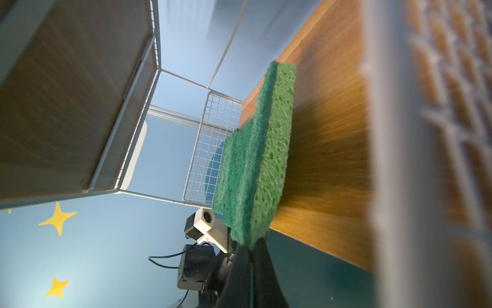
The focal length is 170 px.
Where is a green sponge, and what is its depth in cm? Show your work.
Pixel: (253, 164)
Edges: (238, 242), (274, 61)
Apparent span = √((274 - 238)² + (242 - 61)²) = 185 px
Physical span ≈ 10.3 cm
Depth = focal length · physical span / apparent span = 170 · 10.3 / 185 = 9.5 cm
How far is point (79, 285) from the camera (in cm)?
60.7
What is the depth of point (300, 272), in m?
0.427
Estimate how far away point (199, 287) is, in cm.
34.5
